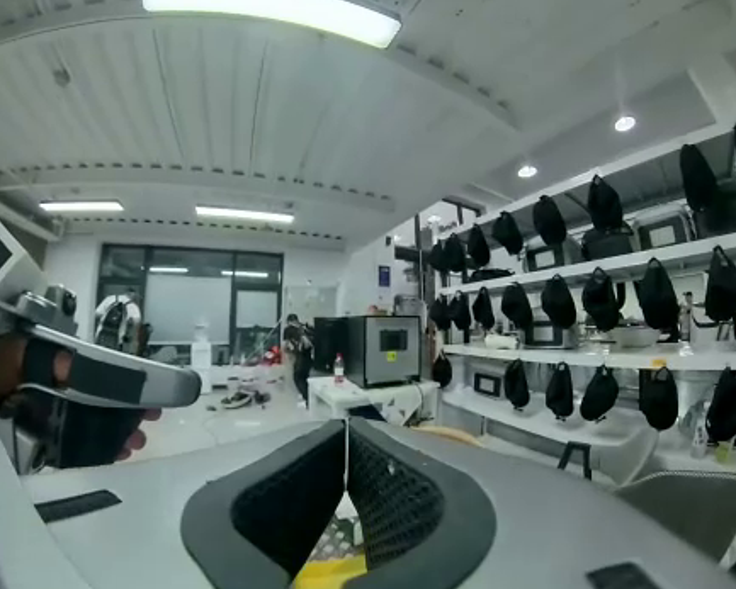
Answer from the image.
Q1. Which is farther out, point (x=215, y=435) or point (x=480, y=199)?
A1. Point (x=480, y=199)

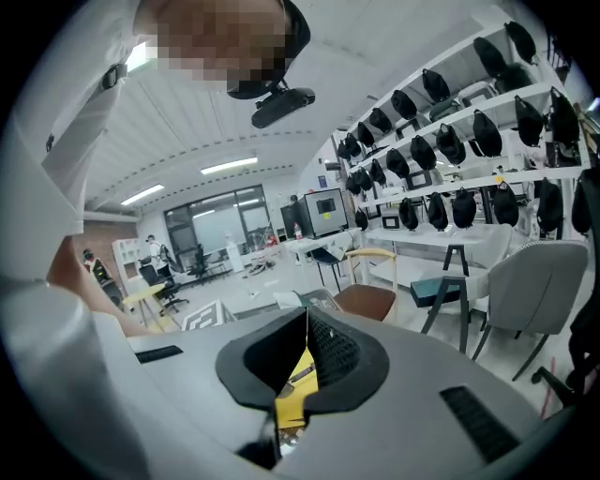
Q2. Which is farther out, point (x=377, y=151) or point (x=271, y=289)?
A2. Point (x=271, y=289)

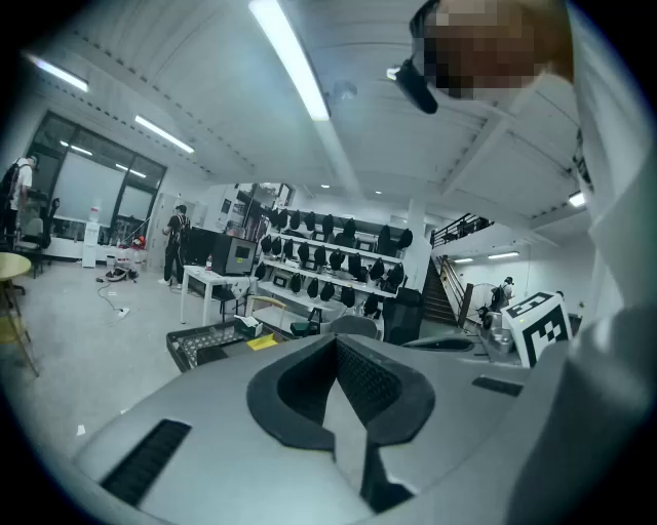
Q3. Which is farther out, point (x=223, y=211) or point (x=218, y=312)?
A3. Point (x=223, y=211)

